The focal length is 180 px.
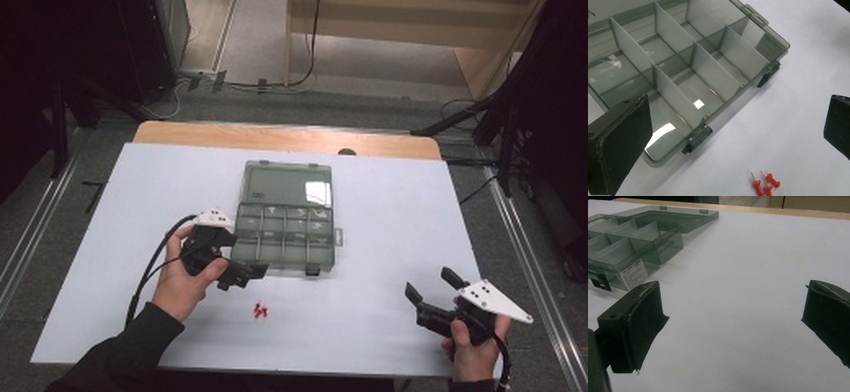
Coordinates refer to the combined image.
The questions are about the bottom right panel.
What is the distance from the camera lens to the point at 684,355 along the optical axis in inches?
6.27

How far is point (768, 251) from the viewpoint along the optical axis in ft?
0.915

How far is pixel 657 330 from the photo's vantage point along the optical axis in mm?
96

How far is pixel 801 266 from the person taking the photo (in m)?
0.242

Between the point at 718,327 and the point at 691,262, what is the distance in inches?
5.15

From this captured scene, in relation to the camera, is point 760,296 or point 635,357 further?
point 760,296

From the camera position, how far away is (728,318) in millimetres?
187

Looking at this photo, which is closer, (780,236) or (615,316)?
(615,316)

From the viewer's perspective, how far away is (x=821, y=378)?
0.135m

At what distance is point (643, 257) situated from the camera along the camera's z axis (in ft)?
0.746

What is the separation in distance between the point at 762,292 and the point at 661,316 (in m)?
0.139

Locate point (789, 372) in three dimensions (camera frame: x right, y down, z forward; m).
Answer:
(0.056, 0.063, 0.141)

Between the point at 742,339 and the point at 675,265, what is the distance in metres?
0.160

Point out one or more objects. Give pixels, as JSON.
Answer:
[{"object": "box", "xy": [616, 241]}]

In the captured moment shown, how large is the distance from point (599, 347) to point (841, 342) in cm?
9.7

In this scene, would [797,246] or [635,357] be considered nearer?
[635,357]

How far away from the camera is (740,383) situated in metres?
0.138

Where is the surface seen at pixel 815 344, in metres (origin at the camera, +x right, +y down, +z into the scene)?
(0.085, 0.045, 0.156)
